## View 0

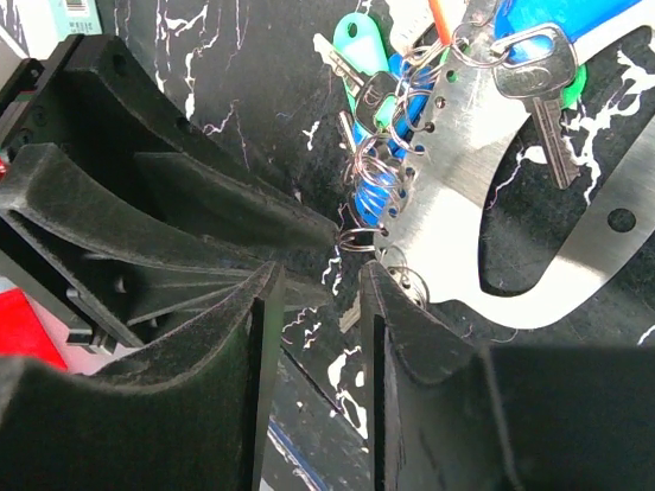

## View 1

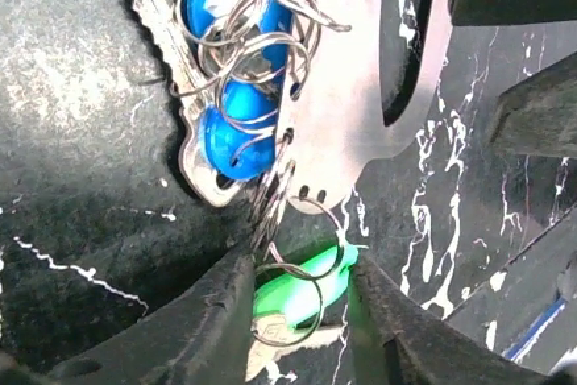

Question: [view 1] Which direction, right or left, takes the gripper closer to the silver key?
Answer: left

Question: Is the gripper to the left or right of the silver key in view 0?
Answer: left

